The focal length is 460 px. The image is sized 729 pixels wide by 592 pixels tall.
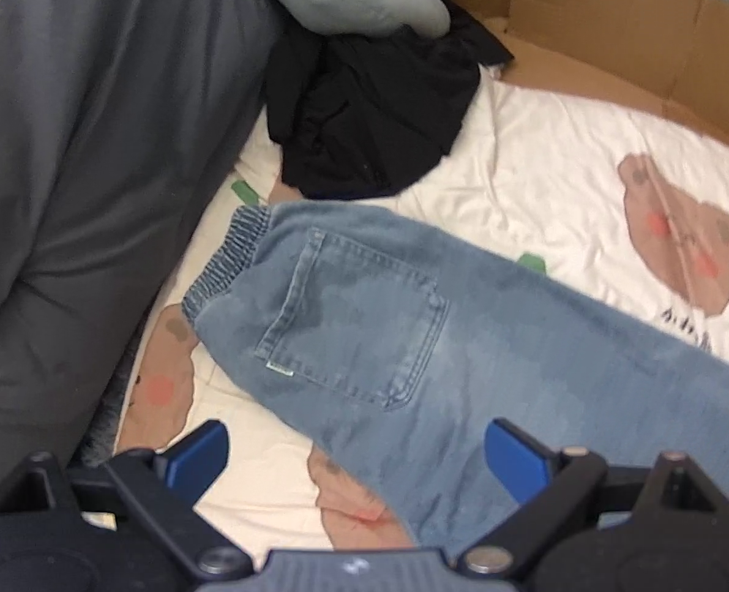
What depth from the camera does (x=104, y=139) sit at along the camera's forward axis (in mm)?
415

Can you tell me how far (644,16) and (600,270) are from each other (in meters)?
0.427

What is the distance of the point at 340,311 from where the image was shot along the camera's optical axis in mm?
480

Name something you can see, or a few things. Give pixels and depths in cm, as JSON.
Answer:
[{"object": "grey duvet", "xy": [41, 131], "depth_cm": 35.1}]

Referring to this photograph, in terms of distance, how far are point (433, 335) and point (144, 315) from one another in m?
0.386

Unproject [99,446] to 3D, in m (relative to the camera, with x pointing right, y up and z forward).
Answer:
(-0.354, -0.199, 0.501)

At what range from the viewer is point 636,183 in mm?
516

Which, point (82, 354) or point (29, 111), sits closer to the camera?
point (29, 111)

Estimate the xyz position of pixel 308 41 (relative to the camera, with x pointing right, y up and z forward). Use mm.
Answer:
(-73, 345, 534)

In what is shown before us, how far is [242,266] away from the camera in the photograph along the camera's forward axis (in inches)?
19.99

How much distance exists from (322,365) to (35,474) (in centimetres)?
39.3

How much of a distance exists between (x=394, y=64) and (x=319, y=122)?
121 millimetres

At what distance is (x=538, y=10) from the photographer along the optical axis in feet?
2.025

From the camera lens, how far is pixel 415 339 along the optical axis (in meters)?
0.466

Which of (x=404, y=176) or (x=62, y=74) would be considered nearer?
(x=62, y=74)

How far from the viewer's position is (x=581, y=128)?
0.560 meters

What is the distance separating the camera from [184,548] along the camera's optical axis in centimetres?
6.2

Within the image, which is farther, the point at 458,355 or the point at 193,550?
the point at 458,355
